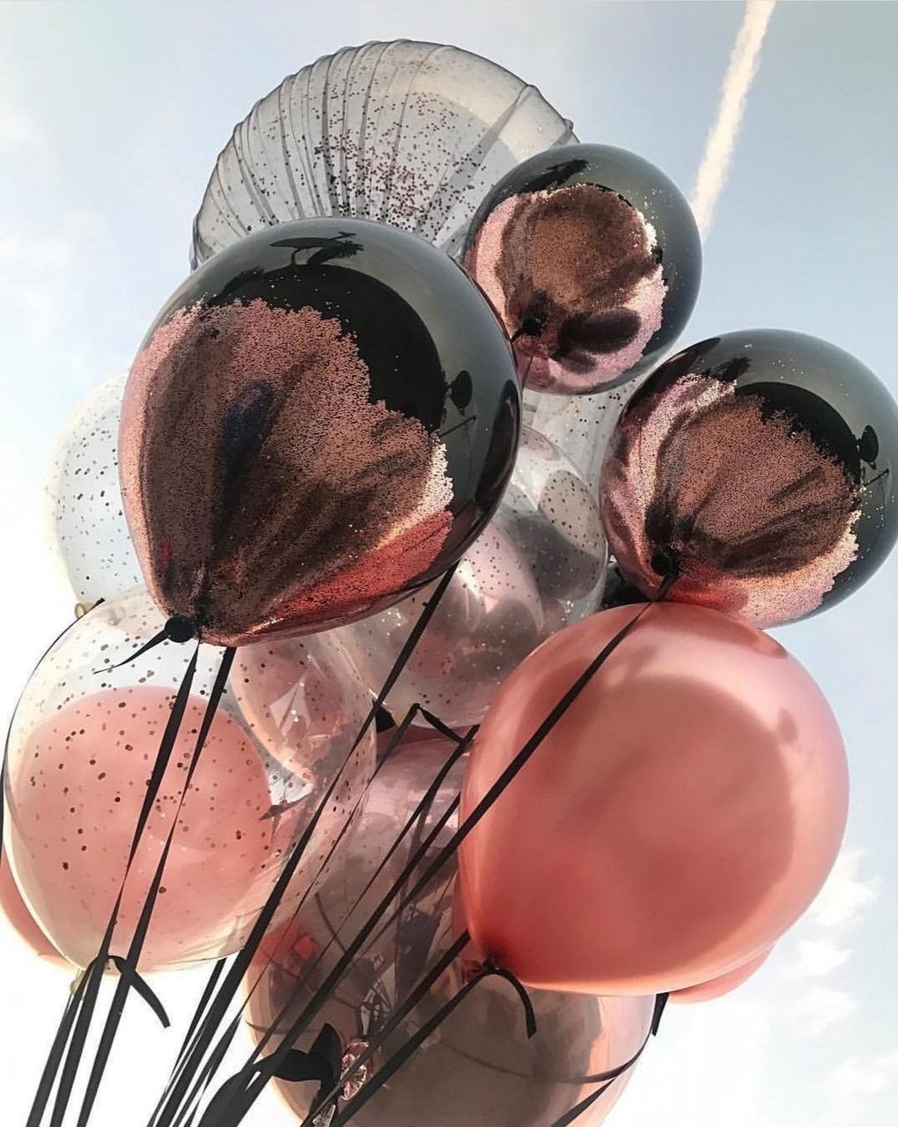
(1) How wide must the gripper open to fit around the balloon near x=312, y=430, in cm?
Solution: 29.0 centimetres
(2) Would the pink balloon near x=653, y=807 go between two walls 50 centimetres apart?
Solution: yes
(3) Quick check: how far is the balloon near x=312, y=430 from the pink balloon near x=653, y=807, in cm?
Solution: 36.5 centimetres
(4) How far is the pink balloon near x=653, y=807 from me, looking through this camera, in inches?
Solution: 34.8 inches
